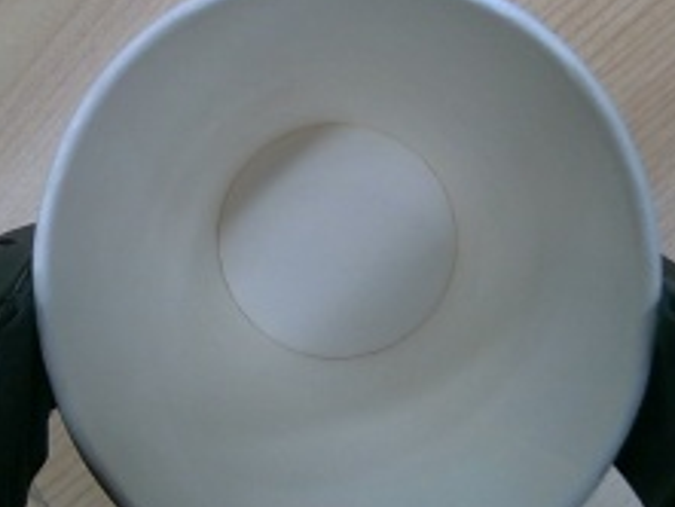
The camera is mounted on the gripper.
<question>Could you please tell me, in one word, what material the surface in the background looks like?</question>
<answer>Wood</answer>
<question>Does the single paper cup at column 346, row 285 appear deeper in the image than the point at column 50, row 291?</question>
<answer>Yes.</answer>
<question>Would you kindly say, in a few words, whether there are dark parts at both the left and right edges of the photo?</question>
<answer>Yes, on both sides.</answer>
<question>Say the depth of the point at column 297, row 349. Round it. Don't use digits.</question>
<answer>Fifteen centimetres.</answer>
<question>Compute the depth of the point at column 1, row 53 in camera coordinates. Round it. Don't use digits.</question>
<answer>Fifteen centimetres.</answer>
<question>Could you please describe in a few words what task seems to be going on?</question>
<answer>Gripping a pale, round container</answer>
